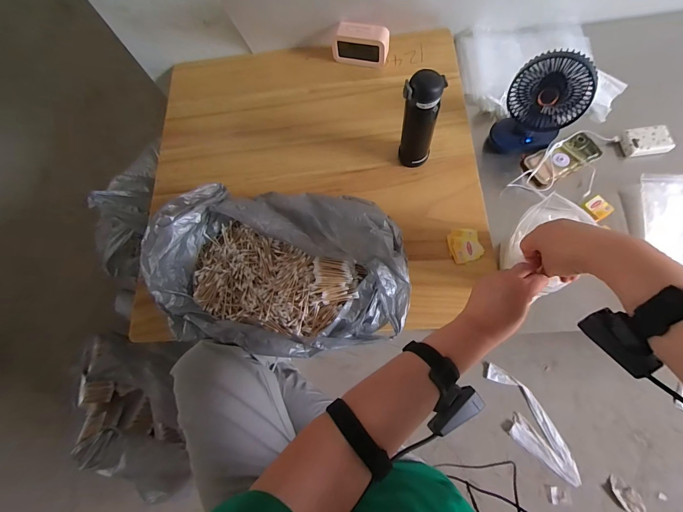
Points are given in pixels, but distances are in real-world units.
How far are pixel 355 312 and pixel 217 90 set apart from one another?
2.256 feet

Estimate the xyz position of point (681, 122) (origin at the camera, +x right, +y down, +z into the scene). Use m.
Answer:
(0.792, -0.312, 0.722)

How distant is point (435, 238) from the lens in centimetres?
65.5

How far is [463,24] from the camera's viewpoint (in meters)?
0.829

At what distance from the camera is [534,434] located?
37.42 inches

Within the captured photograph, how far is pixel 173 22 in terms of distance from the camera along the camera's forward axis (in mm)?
834

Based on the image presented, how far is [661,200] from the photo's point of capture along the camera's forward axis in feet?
2.077

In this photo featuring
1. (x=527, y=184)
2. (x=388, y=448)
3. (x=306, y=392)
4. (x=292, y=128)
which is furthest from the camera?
(x=292, y=128)

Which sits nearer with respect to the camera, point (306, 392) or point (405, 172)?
point (306, 392)

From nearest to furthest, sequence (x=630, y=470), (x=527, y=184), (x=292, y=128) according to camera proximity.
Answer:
(x=527, y=184) → (x=292, y=128) → (x=630, y=470)

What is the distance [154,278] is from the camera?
580 mm

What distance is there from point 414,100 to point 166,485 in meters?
1.154

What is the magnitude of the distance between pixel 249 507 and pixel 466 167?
27.08 inches

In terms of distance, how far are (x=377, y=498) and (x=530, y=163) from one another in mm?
729

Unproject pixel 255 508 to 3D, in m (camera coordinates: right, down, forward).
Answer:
(-0.067, 0.198, 0.243)

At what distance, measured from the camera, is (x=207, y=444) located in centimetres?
51.4

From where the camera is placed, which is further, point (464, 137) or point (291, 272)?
point (464, 137)

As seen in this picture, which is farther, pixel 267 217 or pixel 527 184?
pixel 527 184

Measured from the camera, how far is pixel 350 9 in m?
0.754

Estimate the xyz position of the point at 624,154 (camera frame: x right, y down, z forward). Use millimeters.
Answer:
(645, -232, 706)

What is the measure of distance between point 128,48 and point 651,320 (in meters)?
1.185

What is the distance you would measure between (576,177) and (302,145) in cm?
63.3

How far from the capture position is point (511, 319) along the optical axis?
383mm
